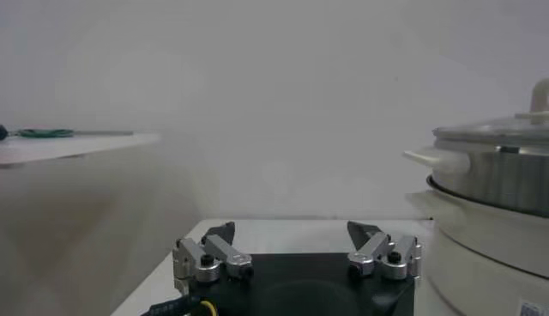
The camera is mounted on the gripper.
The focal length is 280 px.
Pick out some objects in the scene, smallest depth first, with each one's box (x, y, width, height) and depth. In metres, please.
1. metal steamer pot: [404, 79, 145, 139], 0.267 m
2. white shelf: [0, 133, 160, 32], 0.276 m
3. white electric cooker: [404, 79, 145, 237], 0.284 m
4. green handled screwdriver: [0, 125, 134, 15], 0.460 m

